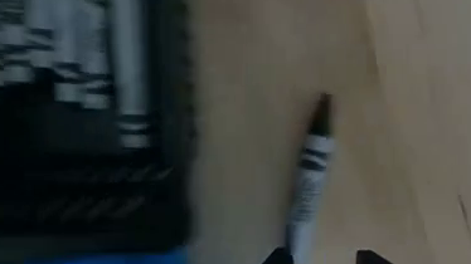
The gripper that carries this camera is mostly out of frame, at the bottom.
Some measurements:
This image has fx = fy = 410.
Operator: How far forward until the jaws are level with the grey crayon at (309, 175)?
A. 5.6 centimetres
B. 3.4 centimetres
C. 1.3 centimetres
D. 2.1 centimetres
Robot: B
